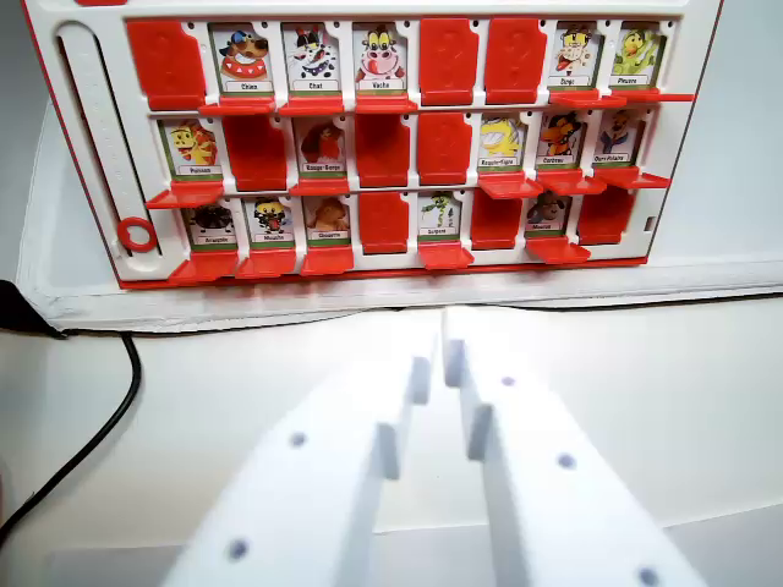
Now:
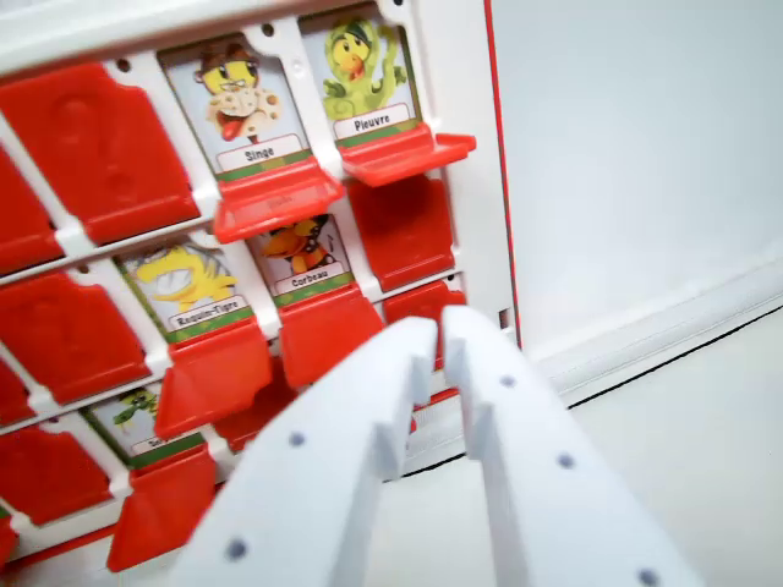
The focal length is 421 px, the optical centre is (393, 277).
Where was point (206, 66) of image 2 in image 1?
[568, 32]
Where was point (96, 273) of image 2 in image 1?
[472, 119]
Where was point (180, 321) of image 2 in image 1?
[483, 162]
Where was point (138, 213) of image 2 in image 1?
[511, 94]
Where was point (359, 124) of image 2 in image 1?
[620, 79]
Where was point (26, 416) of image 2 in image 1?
[401, 184]
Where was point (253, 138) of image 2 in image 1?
[569, 73]
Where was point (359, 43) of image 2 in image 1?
[639, 39]
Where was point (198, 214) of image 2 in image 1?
[534, 102]
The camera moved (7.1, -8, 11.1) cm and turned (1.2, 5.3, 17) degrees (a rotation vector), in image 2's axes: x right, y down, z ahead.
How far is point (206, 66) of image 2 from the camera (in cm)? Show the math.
In image 1: (568, 32)
Lens distortion: small
Without the rotation = (568, 32) rotated by (-1.2, -5.3, -17) degrees = (449, 16)
Shift in x = 449 - 206 = 243 px
Pixels from centre = 449 - 393 = 56 px
Depth = (focal length * move right - pixels from centre * move ahead) / shift = (421 * 7.1 - 56 * 11.1) / 243 = (2989.1 - 621.6) / 243 = 2367.5 / 243 = 9.7 cm
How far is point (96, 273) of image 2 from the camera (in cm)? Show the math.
In image 1: (472, 119)
Lens distortion: small
Without the rotation = (472, 119) rotated by (-1.2, -5.3, -17) degrees = (385, 120)
Shift in x = 385 - 96 = 289 px
Pixels from centre = 385 - 393 = -8 px
Depth = (focal length * move right - pixels from centre * move ahead) / shift = (421 * 7.1 - (-8) * 11.1) / 289 = (2989.1 - (-88.8)) / 289 = 3077.9 / 289 = 10.7 cm
